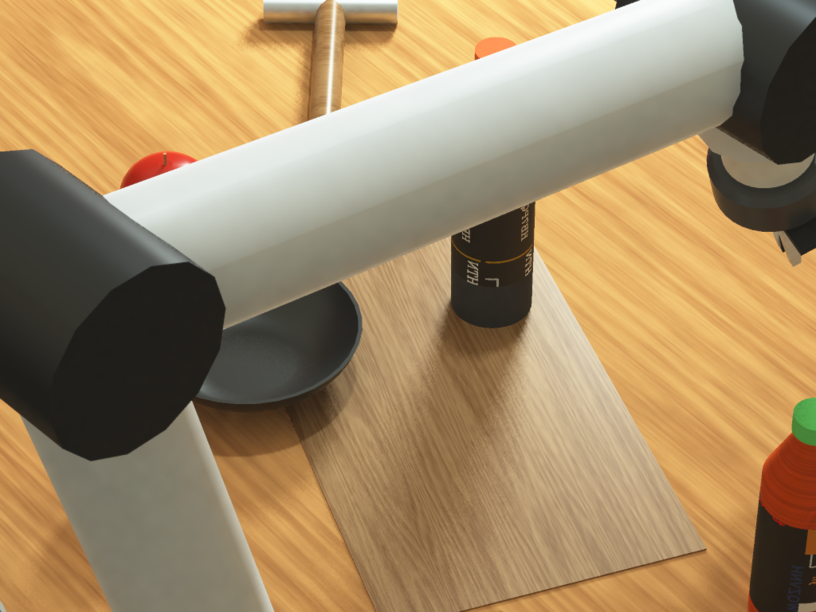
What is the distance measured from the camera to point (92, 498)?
1.51m

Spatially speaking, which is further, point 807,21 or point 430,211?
point 807,21

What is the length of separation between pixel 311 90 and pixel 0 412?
1.338 ft

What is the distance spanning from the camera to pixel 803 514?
6.128ft

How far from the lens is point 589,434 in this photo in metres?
2.09

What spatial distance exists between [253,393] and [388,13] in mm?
450

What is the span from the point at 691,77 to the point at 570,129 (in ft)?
0.32

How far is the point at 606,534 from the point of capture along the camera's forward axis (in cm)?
201.9

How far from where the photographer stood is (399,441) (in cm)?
208.6

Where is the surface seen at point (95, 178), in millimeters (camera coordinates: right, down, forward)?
(-243, -99, 2308)

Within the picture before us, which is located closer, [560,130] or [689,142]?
[560,130]

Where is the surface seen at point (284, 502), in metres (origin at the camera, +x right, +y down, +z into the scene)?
(-0.085, 0.135, 2.044)

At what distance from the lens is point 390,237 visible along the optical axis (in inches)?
60.51

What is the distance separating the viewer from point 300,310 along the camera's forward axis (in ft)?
7.12

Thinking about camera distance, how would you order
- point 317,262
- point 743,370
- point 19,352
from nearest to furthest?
point 19,352 < point 317,262 < point 743,370

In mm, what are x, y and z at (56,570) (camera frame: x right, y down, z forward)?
(-236, 178, 1997)

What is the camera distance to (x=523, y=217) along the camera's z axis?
2116 mm

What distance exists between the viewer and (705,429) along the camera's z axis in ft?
6.88

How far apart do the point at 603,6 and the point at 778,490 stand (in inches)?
27.93

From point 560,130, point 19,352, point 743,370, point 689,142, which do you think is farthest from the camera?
point 689,142

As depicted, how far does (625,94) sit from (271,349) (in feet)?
1.90

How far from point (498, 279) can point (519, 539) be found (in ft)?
0.72

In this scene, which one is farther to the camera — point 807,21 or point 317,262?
point 807,21
